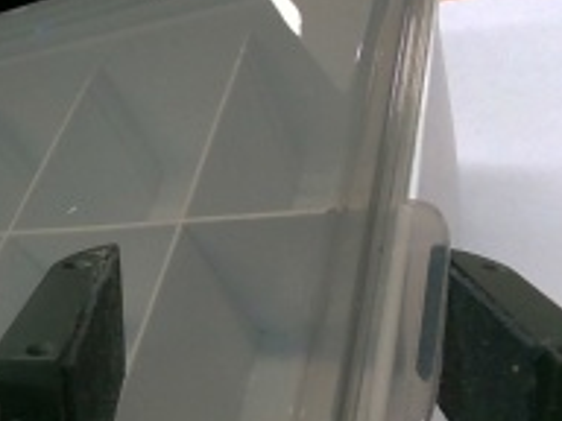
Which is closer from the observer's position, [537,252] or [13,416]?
[13,416]

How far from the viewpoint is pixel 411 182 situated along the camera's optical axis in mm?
100

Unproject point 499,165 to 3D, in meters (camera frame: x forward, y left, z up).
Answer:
(0.210, -0.068, 0.014)

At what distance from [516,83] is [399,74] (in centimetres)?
12.1

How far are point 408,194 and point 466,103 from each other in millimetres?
150

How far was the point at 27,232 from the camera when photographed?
192 mm

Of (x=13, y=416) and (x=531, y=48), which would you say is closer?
(x=13, y=416)

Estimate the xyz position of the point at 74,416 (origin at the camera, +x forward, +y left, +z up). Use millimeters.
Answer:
(66, 22, -22)

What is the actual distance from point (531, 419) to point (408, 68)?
0.252ft

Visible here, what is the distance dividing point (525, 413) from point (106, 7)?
0.192m

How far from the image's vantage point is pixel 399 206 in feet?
0.304

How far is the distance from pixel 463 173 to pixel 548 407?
149mm

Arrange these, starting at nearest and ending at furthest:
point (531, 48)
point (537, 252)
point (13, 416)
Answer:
point (13, 416)
point (537, 252)
point (531, 48)

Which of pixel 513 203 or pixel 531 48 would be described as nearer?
pixel 513 203

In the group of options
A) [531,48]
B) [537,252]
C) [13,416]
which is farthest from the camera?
[531,48]

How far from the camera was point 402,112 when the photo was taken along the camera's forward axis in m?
0.121

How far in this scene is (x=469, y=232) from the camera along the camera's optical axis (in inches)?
7.75

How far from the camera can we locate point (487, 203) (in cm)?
20.1

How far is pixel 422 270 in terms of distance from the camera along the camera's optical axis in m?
0.088

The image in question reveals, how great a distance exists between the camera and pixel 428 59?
129mm

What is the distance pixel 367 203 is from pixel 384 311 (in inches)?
0.88

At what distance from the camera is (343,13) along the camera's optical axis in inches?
7.05

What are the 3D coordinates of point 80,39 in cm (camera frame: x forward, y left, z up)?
(23.0, 7.3, 6.2)
